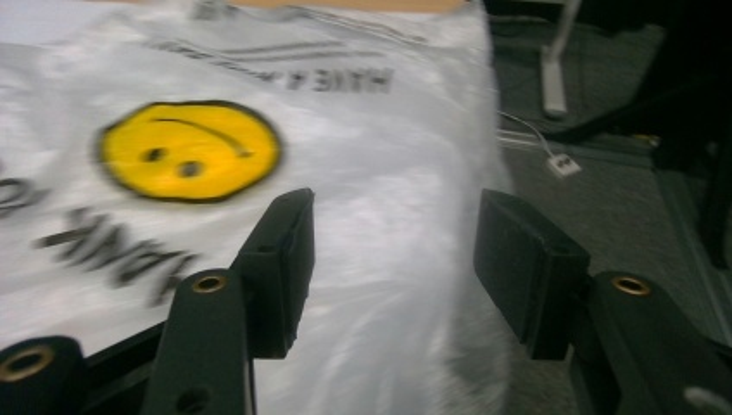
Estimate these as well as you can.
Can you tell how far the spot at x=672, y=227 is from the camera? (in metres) ~0.965 metres
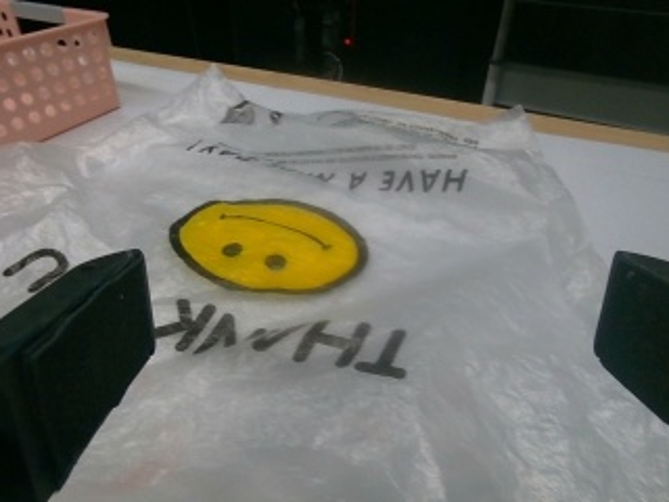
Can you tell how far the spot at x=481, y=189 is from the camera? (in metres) ~0.270 metres
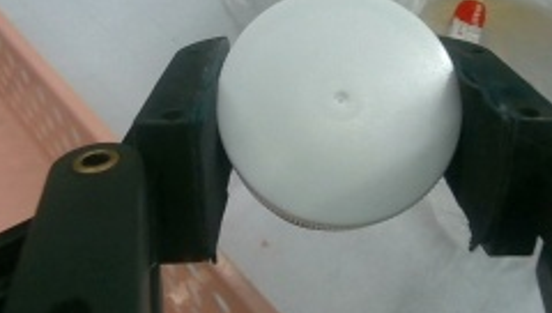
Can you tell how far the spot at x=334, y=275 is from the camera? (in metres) ~0.235 metres
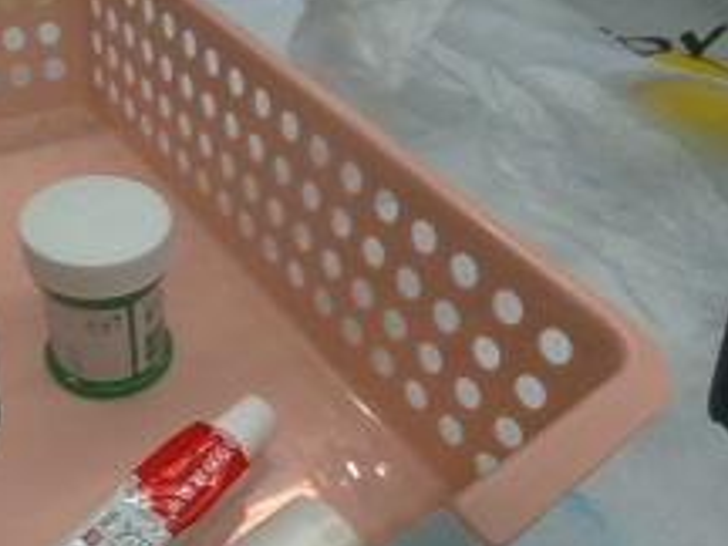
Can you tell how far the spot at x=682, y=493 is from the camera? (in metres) ~0.231 metres
